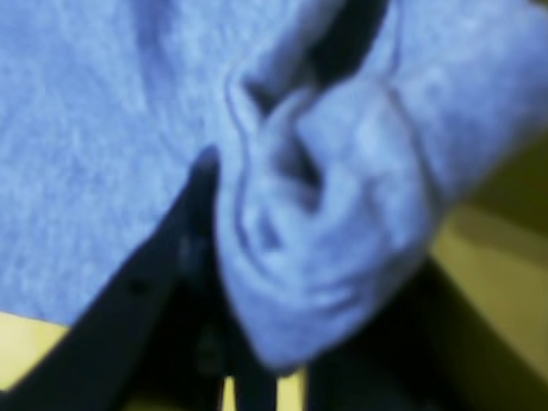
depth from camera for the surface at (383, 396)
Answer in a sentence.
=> From where the picture was taken, the surface at (383, 396) is about 8 centimetres away.
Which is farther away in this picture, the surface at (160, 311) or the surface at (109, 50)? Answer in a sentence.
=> Of the surface at (160, 311) and the surface at (109, 50), the more remote from the camera is the surface at (109, 50).
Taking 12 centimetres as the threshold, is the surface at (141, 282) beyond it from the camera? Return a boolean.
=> false
